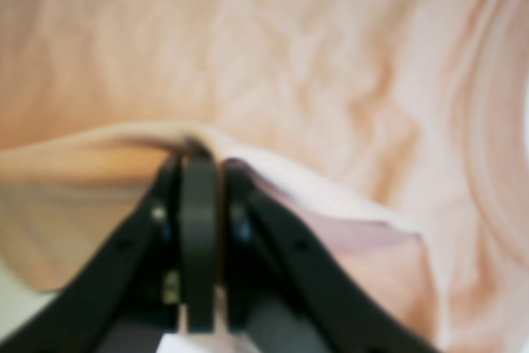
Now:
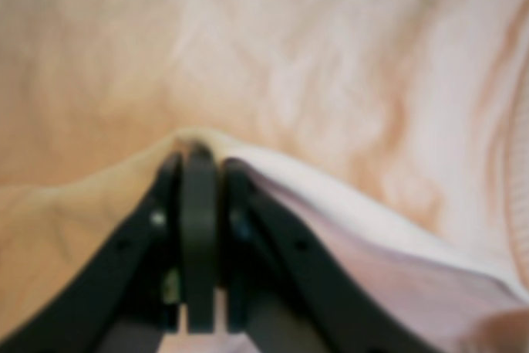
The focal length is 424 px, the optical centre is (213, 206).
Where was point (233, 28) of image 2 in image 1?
[260, 9]
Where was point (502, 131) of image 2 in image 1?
[463, 86]
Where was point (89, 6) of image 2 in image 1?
out of view
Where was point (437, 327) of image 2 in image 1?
[411, 222]
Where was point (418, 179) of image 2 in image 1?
[400, 120]
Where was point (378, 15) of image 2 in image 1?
[372, 2]
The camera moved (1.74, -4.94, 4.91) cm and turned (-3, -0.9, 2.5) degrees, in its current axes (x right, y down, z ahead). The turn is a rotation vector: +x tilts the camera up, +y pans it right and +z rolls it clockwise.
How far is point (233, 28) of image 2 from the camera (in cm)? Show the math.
In image 1: (260, 9)
Lens distortion: small
Corrected for the turn = (260, 9) rotated by (3, 0.9, -2.5) degrees = (259, -21)
Shift in y = -21 - 28 = -49 px
Pixels from centre = -21 - 206 = -227 px
Depth = (focal length · move down - pixels from centre · move ahead) / shift = (424 · (-4.94) - (-227) · 4.91) / (-49) = (-2094.56 - (-1114.57)) / (-49) = -979.99 / (-49) = 20.0 cm
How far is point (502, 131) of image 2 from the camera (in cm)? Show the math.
In image 1: (463, 86)
Lens distortion: small
Corrected for the turn = (463, 86) rotated by (3, 0.9, -2.5) degrees = (470, 49)
Shift in y = 49 - 131 = -82 px
Pixels from centre = 49 - 206 = -157 px
Depth = (focal length · move down - pixels from centre · move ahead) / shift = (424 · (-4.94) - (-157) · 4.91) / (-82) = (-2094.56 - (-770.87)) / (-82) = -1323.69 / (-82) = 16.1 cm
